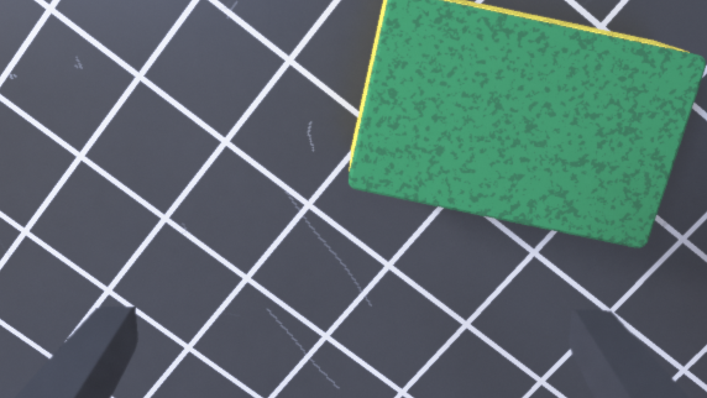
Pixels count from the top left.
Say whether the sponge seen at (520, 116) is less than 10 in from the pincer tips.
Yes
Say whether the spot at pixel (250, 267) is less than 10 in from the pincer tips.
Yes
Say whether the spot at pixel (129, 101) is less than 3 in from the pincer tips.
No
